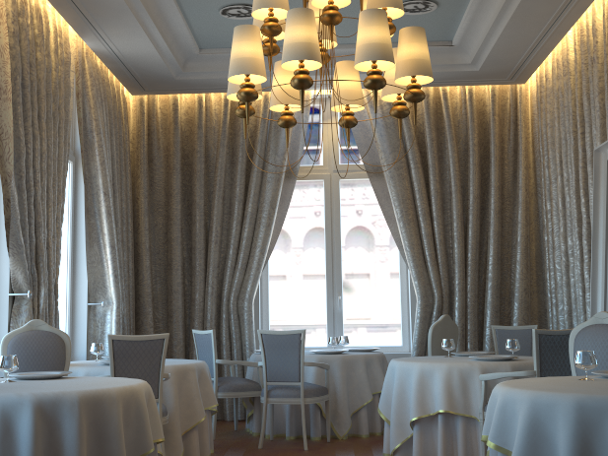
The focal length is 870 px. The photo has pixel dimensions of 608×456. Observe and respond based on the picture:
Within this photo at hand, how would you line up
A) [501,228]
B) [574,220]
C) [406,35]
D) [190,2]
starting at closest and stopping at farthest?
1. [406,35]
2. [190,2]
3. [574,220]
4. [501,228]

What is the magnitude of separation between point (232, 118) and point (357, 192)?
6947mm

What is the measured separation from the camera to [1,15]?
6803 mm

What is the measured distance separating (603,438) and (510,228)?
6888mm

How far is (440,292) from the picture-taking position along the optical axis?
1057cm

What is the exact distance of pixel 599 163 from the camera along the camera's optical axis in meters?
7.56

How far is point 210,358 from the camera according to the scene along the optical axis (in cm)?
912

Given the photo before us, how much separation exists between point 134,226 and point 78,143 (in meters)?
1.44

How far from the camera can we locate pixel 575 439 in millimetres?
4247

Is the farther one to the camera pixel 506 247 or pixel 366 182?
pixel 366 182

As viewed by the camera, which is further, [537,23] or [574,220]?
[574,220]

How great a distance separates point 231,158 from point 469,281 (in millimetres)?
3323

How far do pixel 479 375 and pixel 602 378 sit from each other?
2006mm

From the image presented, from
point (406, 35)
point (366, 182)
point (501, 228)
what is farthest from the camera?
point (366, 182)

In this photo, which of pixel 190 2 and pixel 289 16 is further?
pixel 190 2

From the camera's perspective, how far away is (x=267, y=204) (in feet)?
35.2

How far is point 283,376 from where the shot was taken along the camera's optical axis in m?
8.35

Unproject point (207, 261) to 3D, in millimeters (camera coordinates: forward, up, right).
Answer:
(10755, -410, -1191)

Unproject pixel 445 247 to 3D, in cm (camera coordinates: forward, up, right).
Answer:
(1081, -24, 174)

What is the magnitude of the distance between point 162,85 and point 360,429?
4.71m

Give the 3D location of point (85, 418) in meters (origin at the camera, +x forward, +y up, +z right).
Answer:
(4.81, -1.04, -1.20)

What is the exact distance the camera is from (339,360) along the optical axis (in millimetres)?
9039

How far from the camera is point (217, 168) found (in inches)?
428
